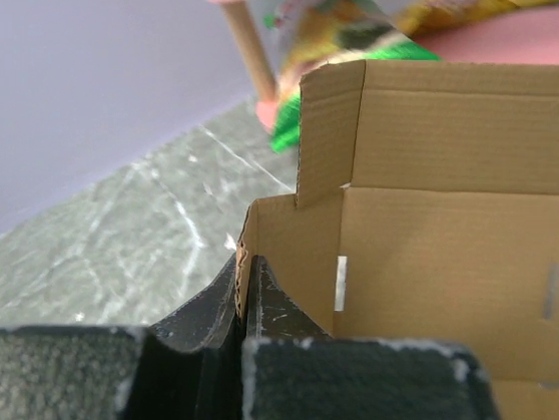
the point at column 359, row 179 depth value:
0.19 m
the point at column 125, row 229 depth value:
0.49 m
depth reading for the point at column 466, row 289:
0.21 m
distance between the point at column 466, row 289 and the point at column 359, row 179:
0.08 m
far object the point at column 212, row 265 vs the point at column 520, row 270:
The point at column 212, row 265
the point at column 181, row 316 distance from lens:
0.09 m
the point at column 234, row 228 camera depth:
0.42 m
